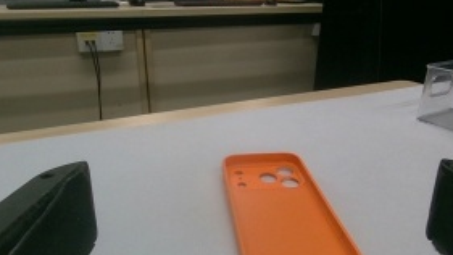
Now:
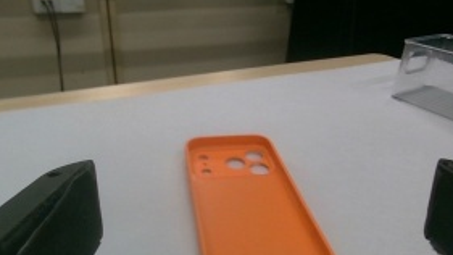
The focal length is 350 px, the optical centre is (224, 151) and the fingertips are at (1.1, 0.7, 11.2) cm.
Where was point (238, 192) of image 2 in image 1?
[271, 202]
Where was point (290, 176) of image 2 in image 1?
[319, 189]
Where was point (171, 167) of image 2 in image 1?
[209, 181]
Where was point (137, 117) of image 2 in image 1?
[176, 138]
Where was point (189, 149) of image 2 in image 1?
[226, 165]
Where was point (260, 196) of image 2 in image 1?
[291, 205]
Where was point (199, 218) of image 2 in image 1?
[236, 222]
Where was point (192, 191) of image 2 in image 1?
[230, 200]
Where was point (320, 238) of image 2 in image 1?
[347, 240]
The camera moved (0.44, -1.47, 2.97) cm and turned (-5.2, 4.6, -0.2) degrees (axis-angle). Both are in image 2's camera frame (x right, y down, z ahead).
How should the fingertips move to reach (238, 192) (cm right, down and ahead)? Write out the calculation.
Match in image 1: (271, 202)
Lens distortion: small
Without the rotation = (271, 202) rotated by (5.2, -4.6, 0.2) degrees = (242, 170)
Parallax in y = 170 - 192 = -22 px
Pixels from centre = 170 - 151 = 19 px
Depth = (focal length * move down - pixels from centre * move ahead) / parallax = (350 * (-1.47) - 19 * 2.97) / (-22) = (-514.5 - 56.43) / (-22) = -570.93 / (-22) = 26.0 cm
Right of the camera = (x - centre x) * depth / focal length = (238 - 224) * 26.0 / 350 = 1.0 cm
Down from the camera = (y - centre y) * depth / focal length = (192 - 151) * 26.0 / 350 = 3.0 cm
From the fingertips = (right, down, depth) - fingertips = (1.0, 3.0, 26.0) - (1.1, 0.7, 11.2) = (-0.1, 2.3, 14.8) cm
Is that point where the fingertips would close? no
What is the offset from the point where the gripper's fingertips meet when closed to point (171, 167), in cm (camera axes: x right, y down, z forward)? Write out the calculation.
Match in image 1: (209, 181)
Lens distortion: small
Without the rotation = (209, 181) rotated by (5.2, -4.6, 0.2) degrees = (181, 149)
Parallax in y = 149 - 167 = -18 px
Pixels from centre = 149 - 151 = -2 px
Depth = (focal length * move down - pixels from centre * move ahead) / parallax = (350 * (-1.47) - (-2) * 2.97) / (-18) = (-514.5 - (-5.94)) / (-18) = -508.56 / (-18) = 28.3 cm
Right of the camera = (x - centre x) * depth / focal length = (171 - 224) * 28.3 / 350 = -4.3 cm
Down from the camera = (y - centre y) * depth / focal length = (167 - 151) * 28.3 / 350 = 1.3 cm
From the fingertips = (right, down, depth) - fingertips = (-4.3, 1.3, 28.3) - (1.1, 0.7, 11.2) = (-5.4, 0.6, 17.1) cm
Is that point where the fingertips would close? no
